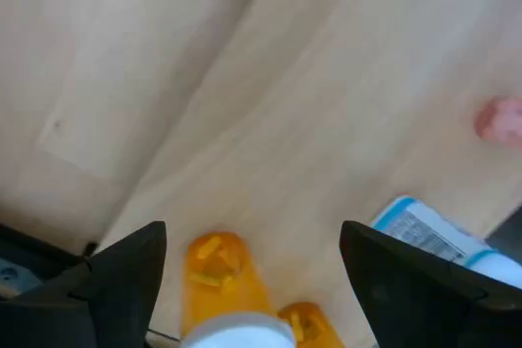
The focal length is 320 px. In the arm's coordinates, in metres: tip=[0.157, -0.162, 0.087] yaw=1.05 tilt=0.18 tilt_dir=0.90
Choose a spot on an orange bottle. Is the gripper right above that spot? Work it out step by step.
Orange bottle: at (217, 283)
Spot straight below the gripper: (222, 179)
Error right in the image ≈ -0.009 m
Error up in the image ≈ -0.034 m
Image right, in the arm's axes = (cos(yaw), sin(yaw)) = (cos(1.05), sin(1.05)) = (0.498, 0.867)
Image up, in the arm's axes = (-sin(yaw), cos(yaw)) = (-0.867, 0.498)
Move = error right × image right + error up × image up = -0.009 × (0.498, 0.867) + (-0.034) × (-0.867, 0.498) = (0.025, -0.025) m
New position = tip + move = (0.157, -0.162) + (0.025, -0.025) = (0.182, -0.187) m
Length of the move = √(0.025² + (-0.025)²) = 0.035 m
Lined up (within 0.02 m)? 0.035 ≥ 0.02, so no
